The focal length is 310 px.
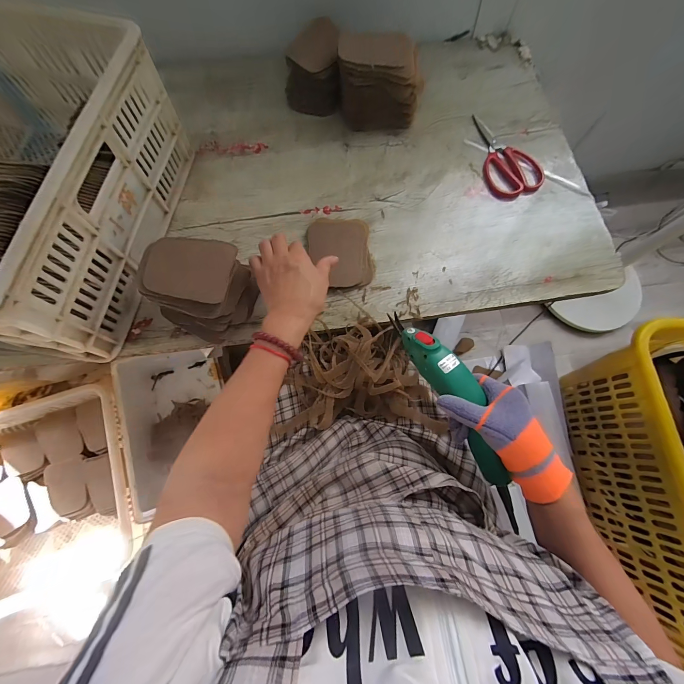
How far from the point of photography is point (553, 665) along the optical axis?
0.601ft

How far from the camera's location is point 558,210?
560 millimetres

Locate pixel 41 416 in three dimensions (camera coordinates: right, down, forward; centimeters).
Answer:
(-81.8, 20.4, 85.7)

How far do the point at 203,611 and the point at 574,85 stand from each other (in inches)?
78.59

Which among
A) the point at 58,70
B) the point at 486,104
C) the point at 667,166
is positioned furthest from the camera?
the point at 667,166

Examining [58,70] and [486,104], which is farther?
[486,104]

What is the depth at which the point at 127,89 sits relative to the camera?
1.365 ft

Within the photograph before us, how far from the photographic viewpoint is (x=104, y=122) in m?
0.383

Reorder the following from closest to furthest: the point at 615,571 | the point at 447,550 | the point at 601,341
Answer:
the point at 447,550, the point at 615,571, the point at 601,341

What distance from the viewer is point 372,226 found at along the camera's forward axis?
1.780 feet

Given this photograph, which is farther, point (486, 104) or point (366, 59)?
point (486, 104)

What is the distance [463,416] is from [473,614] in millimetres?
183

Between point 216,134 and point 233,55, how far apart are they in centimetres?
24.5

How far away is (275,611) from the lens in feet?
0.618

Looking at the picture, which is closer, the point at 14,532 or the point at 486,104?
the point at 486,104

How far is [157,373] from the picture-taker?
0.995 m

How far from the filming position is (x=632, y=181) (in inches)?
52.26

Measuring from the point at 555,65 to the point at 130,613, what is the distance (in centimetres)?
205.8

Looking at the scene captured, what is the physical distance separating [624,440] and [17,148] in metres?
1.385

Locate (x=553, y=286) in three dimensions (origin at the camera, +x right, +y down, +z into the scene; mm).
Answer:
(347, -91, 515)

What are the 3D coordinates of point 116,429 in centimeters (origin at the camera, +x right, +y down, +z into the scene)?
(-56.9, 22.1, 79.7)

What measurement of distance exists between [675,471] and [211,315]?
87.5 centimetres

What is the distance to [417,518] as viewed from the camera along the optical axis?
0.259 metres
